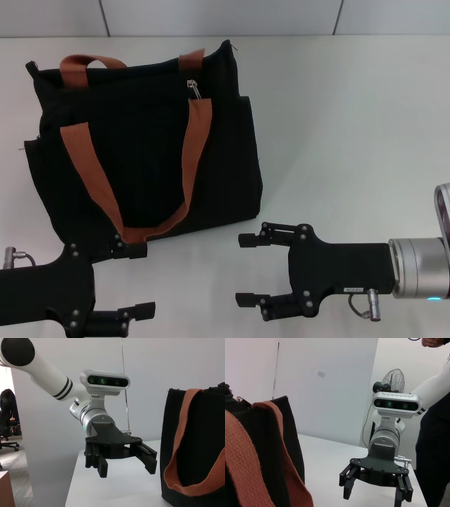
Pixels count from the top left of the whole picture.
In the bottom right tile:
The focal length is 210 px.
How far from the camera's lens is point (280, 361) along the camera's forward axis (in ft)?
2.978

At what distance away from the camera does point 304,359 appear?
87.9cm

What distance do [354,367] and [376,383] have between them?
123.5 cm

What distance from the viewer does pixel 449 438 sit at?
0.962 m

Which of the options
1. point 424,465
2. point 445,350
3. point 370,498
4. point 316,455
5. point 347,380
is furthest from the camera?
point 445,350

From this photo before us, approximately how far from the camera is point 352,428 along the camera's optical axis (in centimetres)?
86.6

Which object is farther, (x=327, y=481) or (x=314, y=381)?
(x=314, y=381)

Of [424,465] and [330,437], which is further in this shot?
[424,465]

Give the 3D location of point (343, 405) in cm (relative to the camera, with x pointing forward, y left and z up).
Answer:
(86.2, -3.1, 7.3)

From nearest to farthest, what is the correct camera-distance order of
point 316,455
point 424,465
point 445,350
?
point 316,455 → point 424,465 → point 445,350

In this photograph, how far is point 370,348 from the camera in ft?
2.622

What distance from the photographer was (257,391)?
2.759ft

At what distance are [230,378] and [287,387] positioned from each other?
0.833 ft

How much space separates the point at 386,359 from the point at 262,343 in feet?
4.824

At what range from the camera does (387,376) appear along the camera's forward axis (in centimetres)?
204.5

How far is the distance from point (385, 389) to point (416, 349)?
0.451 m

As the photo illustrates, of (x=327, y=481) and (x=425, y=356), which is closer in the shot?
(x=327, y=481)

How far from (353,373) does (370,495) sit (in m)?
0.491

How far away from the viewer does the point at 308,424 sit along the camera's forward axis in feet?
2.999

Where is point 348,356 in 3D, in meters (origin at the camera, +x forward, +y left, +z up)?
(0.827, -0.053, 0.259)

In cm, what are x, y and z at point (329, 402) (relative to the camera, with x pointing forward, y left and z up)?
(87.7, 2.4, 8.5)

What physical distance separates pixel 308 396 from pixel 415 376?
1422 millimetres

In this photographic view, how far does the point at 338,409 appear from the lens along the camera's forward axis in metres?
0.870
